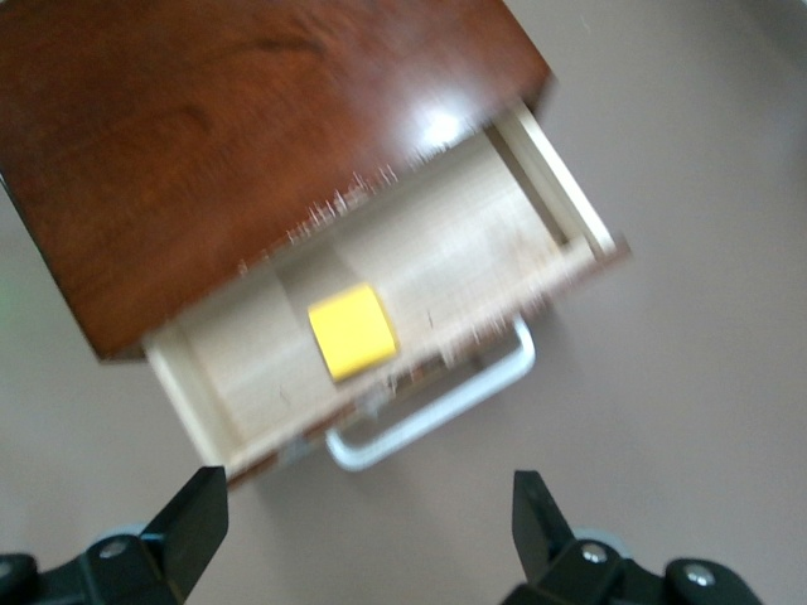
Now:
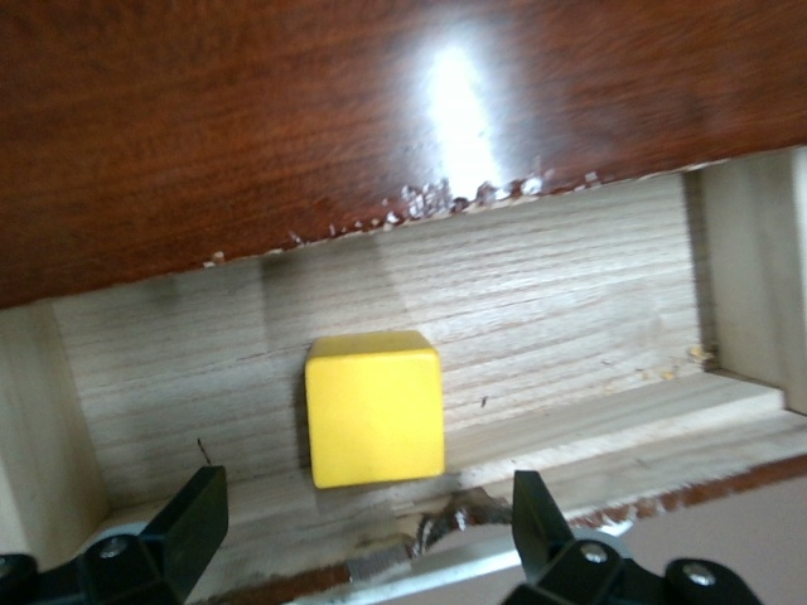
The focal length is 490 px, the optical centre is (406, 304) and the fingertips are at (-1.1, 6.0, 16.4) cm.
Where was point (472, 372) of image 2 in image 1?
[417, 306]
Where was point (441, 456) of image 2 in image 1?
[390, 341]
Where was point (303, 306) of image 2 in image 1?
[312, 302]
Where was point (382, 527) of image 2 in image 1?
[369, 385]
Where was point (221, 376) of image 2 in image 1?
[281, 353]
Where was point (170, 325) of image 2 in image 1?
[247, 332]
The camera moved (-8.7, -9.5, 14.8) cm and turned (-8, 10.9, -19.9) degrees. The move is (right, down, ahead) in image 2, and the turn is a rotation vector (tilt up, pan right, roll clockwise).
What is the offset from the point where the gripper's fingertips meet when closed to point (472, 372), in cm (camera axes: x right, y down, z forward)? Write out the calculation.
Match in image 1: (417, 306)
Lens distortion: small
Corrected for the turn = (417, 306) rotated by (8, -10.9, 19.9) degrees = (335, 225)
Parallax in y = 225 - 372 = -147 px
Pixels from centre = 225 - 304 = -79 px
Depth = (focal length * move down - pixels from centre * move ahead) / parallax = (490 * (-9.5) - (-79) * 14.8) / (-147) = (-4655 - (-1169.2)) / (-147) = -3485.8 / (-147) = 23.7 cm
Right of the camera = (x - centre x) * depth / focal length = (472 - 406) * 23.7 / 490 = 3.2 cm
Down from the camera = (y - centre y) * depth / focal length = (372 - 304) * 23.7 / 490 = 3.3 cm
Offset = (right, down, depth) - fingertips = (3.2, 3.3, 23.7) - (-1.1, 6.0, 16.4) = (4.3, -2.7, 7.3) cm
If I closed now, would that point be between the fingertips? no
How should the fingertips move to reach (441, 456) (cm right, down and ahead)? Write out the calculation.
Match in image 1: (390, 341)
Lens distortion: small
Corrected for the turn = (390, 341) rotated by (8, -10.9, 19.9) degrees = (297, 249)
Parallax in y = 249 - 456 = -207 px
Pixels from centre = 249 - 304 = -55 px
Depth = (focal length * move down - pixels from centre * move ahead) / parallax = (490 * (-9.5) - (-55) * 14.8) / (-207) = (-4655 - (-814)) / (-207) = -3841 / (-207) = 18.6 cm
Right of the camera = (x - centre x) * depth / focal length = (441 - 406) * 18.6 / 490 = 1.3 cm
Down from the camera = (y - centre y) * depth / focal length = (456 - 304) * 18.6 / 490 = 5.8 cm
Offset = (right, down, depth) - fingertips = (1.3, 5.8, 18.6) - (-1.1, 6.0, 16.4) = (2.4, -0.2, 2.2) cm
If I closed now, would that point be between the fingertips? no
